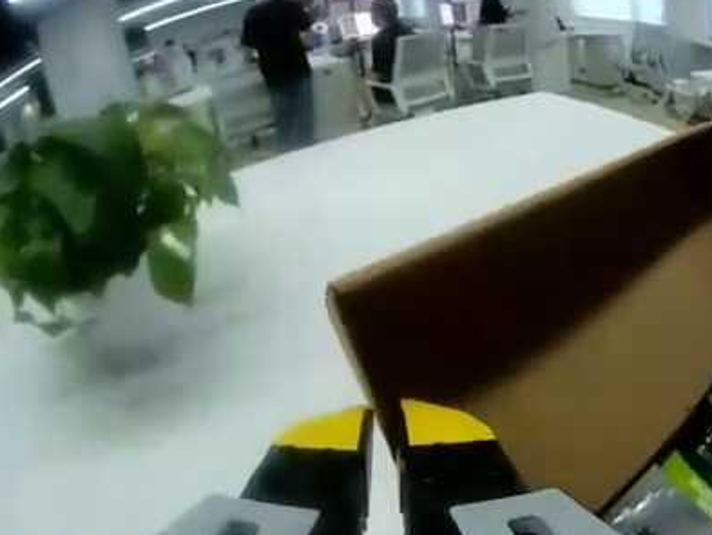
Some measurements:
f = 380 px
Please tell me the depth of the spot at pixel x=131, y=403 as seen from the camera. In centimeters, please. 36.6 centimeters.
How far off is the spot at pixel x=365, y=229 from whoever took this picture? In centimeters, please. 56.9 centimeters.
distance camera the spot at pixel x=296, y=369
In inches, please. 14.9 inches.
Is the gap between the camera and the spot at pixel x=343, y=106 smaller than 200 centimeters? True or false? False.
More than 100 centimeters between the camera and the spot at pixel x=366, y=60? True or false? True.
